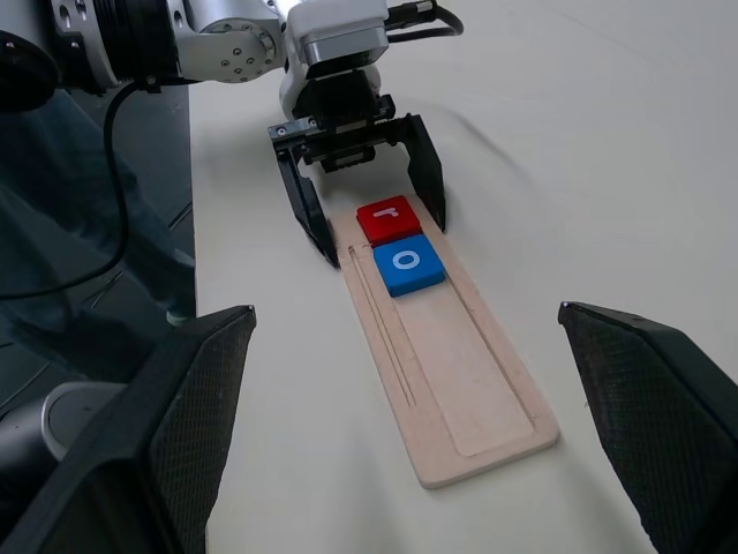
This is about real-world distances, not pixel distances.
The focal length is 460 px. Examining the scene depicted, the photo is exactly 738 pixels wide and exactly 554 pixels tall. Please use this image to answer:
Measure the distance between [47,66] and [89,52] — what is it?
2.4 cm

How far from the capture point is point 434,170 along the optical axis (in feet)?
0.887

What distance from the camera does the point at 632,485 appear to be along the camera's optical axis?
0.254 ft

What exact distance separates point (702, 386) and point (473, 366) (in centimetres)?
15.5

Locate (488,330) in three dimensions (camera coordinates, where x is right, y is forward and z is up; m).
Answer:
(0.063, 0.228, -0.027)

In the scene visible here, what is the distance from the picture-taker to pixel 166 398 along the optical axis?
0.063m

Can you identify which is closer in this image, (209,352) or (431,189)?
(209,352)

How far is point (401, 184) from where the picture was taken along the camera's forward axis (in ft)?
1.003

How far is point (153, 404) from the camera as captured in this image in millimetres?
62

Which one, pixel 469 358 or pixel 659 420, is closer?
pixel 659 420

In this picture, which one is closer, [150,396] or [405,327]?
[150,396]

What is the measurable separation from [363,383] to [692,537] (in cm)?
16.8

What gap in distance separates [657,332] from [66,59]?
0.323m

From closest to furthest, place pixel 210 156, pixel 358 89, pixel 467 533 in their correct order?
pixel 467 533
pixel 358 89
pixel 210 156

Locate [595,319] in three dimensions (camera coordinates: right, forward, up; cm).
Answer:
(4.6, 8.9, -0.8)

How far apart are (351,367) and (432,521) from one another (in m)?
0.080

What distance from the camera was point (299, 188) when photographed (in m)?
0.274

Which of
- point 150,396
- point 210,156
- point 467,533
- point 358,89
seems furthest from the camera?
point 210,156

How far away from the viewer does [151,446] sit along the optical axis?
57 mm

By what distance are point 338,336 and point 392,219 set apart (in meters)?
0.078

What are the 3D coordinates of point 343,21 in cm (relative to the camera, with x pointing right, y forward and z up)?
(-0.9, 20.6, 11.6)

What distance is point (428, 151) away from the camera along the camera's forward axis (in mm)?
274

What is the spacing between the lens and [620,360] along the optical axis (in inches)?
3.17
